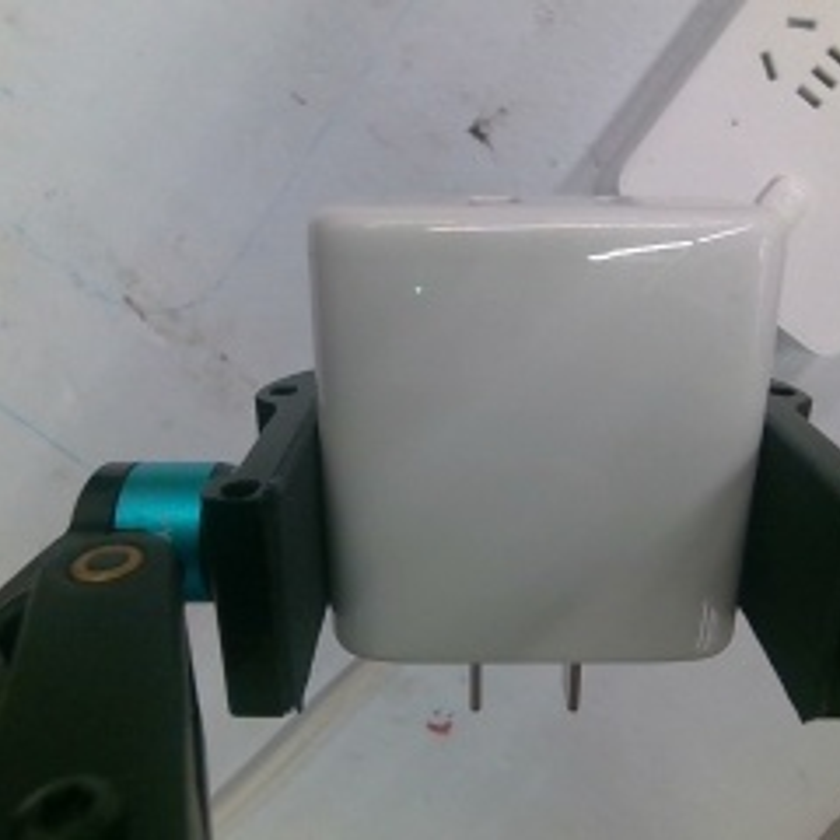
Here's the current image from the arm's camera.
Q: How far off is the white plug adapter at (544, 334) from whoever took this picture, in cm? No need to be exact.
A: ~8 cm
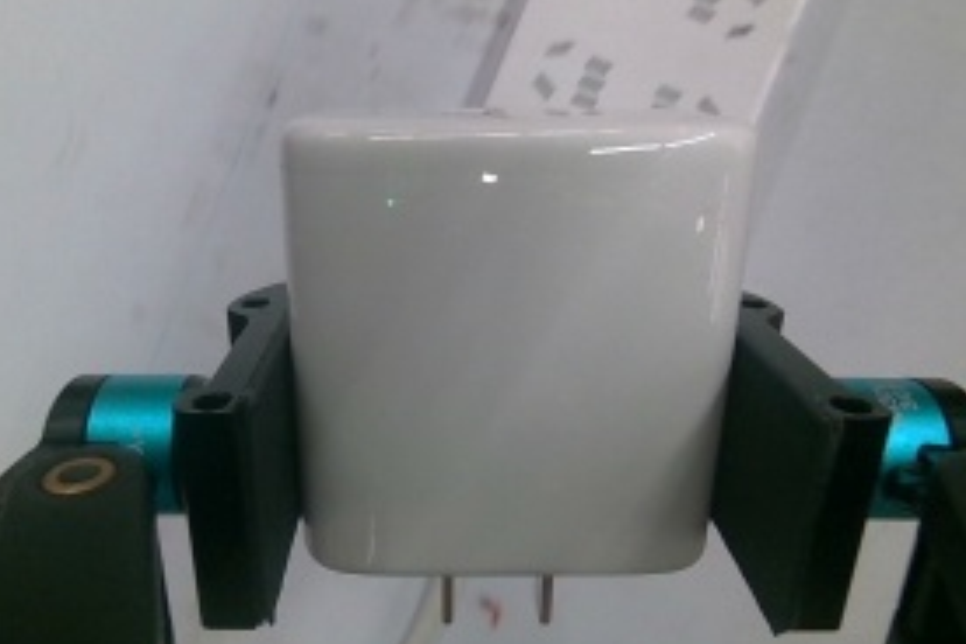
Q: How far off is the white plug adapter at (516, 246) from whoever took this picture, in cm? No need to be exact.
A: ~8 cm
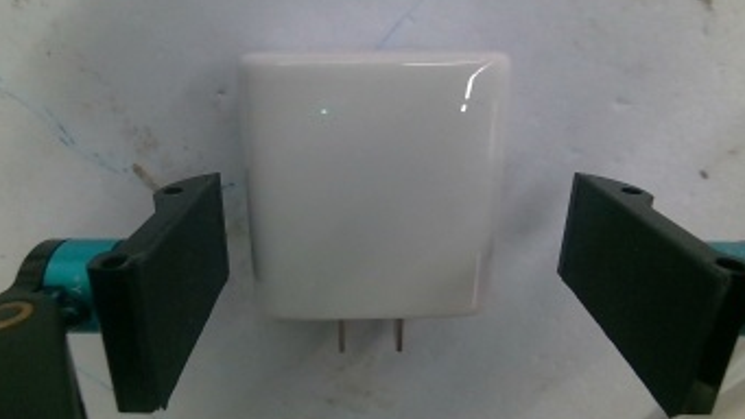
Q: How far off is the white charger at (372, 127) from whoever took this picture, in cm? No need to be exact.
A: ~8 cm
